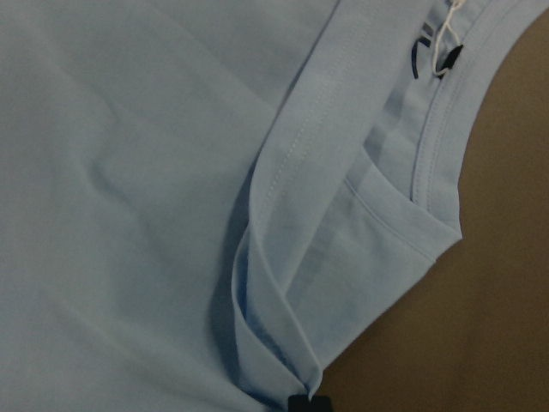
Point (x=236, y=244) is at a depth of 184 mm.
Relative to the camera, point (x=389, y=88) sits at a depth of 199 mm.
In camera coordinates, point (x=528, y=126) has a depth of 202 mm.
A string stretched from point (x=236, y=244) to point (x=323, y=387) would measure 77 mm.
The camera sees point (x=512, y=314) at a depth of 193 mm.
